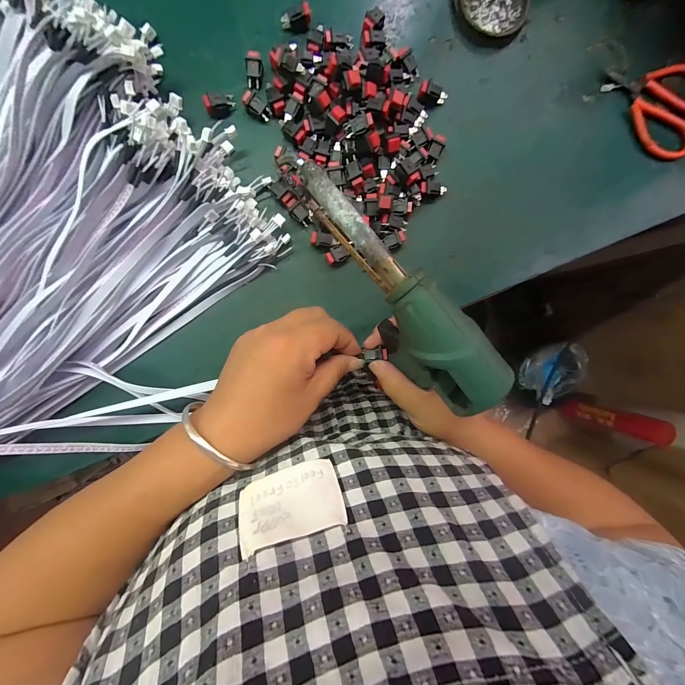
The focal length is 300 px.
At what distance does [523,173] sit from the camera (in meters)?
0.297

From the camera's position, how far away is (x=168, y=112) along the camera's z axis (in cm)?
24.3

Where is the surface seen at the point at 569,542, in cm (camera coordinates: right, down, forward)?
(12.5, 11.0, 16.7)

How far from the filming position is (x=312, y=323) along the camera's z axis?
20.0 centimetres

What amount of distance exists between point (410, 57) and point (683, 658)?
1.369 feet

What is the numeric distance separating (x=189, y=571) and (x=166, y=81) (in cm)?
36.2

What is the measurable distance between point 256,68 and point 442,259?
0.764 feet

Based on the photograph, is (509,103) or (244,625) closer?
(244,625)

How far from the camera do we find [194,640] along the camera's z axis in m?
0.131

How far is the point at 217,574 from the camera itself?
0.149 metres

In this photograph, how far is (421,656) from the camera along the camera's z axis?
0.122 meters

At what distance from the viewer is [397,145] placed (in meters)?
0.259

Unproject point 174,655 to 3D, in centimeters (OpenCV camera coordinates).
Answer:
(-7.2, 13.3, 12.9)

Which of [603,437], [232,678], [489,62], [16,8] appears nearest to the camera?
[232,678]

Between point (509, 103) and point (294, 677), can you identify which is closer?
point (294, 677)

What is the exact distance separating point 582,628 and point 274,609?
134mm

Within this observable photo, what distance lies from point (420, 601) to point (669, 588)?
0.124 metres

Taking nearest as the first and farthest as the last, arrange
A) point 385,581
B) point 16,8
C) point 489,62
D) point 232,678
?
point 232,678 < point 385,581 < point 16,8 < point 489,62

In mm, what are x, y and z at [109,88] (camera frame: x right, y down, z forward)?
(-170, -185, 221)

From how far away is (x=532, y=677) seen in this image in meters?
0.118

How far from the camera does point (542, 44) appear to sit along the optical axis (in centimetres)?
28.9

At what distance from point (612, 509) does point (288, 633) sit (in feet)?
0.953
